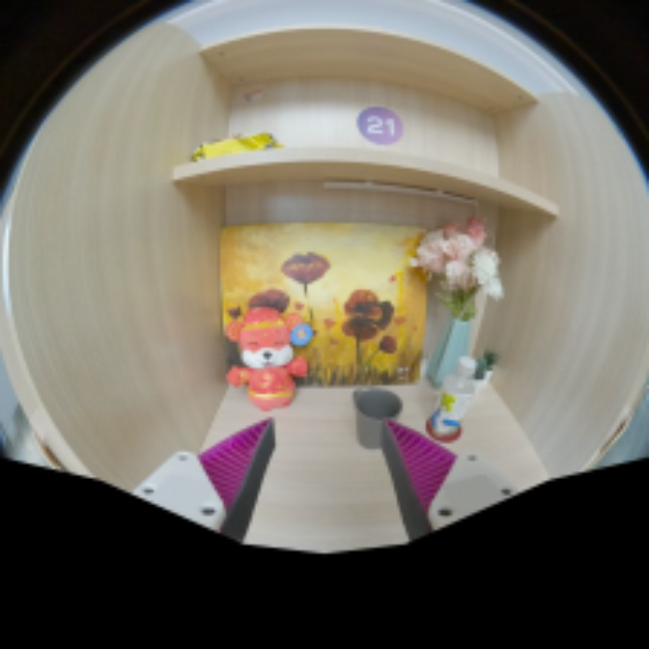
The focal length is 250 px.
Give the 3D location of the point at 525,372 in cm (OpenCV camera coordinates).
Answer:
(49.4, 12.0, 46.5)

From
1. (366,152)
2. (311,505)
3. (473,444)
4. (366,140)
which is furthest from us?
(366,140)

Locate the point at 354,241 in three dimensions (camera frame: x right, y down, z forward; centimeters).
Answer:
(6.8, -18.7, 55.8)

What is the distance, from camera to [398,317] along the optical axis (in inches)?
23.37

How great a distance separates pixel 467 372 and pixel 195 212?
0.593 meters

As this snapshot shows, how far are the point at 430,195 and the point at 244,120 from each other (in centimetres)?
50.6

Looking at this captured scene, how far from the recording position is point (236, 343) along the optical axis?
23.67 inches

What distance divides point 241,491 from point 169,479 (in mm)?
31

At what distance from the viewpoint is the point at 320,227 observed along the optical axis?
55.1 centimetres

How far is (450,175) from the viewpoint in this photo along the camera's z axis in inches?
12.22

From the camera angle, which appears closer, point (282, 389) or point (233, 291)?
point (282, 389)

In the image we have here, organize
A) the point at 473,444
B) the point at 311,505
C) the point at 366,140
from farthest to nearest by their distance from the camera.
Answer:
1. the point at 366,140
2. the point at 473,444
3. the point at 311,505

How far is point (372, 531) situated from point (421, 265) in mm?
510

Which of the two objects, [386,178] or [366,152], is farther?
[386,178]

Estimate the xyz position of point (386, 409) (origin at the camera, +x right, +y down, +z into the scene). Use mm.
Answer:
(122, 172, 475)

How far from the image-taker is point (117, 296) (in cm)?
23.1

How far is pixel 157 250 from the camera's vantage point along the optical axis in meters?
0.311

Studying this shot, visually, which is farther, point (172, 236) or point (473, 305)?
point (473, 305)

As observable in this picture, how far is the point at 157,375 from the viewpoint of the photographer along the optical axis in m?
0.323

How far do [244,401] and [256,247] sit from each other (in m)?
0.372

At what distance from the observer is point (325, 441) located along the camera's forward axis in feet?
1.570

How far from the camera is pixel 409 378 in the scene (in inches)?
24.85

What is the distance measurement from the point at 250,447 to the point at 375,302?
0.507 metres
